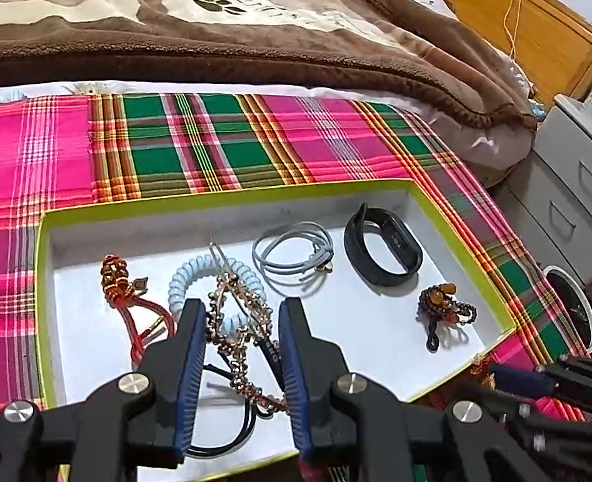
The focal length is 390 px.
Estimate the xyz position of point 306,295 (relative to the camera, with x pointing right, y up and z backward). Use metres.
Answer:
(0.007, -0.034, -0.239)

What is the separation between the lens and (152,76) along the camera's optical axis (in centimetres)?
42.1

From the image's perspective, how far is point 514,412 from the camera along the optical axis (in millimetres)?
170

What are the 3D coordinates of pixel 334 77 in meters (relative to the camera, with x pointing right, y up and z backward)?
(0.063, 0.240, -0.536)

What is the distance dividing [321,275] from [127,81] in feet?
1.142

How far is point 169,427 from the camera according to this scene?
0.231ft

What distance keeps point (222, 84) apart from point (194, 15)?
334 millimetres

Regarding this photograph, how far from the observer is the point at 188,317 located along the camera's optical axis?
10.7 centimetres

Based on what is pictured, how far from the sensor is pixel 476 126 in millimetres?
734

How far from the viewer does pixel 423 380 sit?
225 millimetres

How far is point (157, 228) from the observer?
0.724 feet

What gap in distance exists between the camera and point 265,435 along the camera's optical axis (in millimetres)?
176

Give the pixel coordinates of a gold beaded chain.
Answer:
(237, 336)

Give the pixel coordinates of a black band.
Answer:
[383,250]

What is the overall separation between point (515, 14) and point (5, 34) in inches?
60.94

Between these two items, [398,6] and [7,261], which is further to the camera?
[398,6]

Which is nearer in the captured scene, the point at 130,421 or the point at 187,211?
the point at 130,421

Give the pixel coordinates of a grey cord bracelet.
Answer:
[297,255]

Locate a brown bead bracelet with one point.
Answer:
(444,305)

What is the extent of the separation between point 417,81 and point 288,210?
493mm

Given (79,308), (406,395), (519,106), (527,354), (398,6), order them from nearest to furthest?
(79,308)
(406,395)
(527,354)
(519,106)
(398,6)

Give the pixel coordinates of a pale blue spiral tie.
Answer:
(183, 280)
